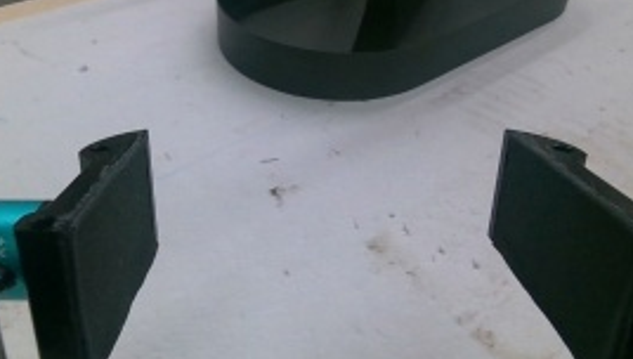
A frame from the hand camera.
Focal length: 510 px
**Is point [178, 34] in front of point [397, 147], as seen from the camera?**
no

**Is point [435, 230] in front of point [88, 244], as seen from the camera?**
no

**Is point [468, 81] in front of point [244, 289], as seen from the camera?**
no

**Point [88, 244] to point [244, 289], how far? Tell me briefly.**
0.122 meters

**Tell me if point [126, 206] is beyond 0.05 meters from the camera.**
yes

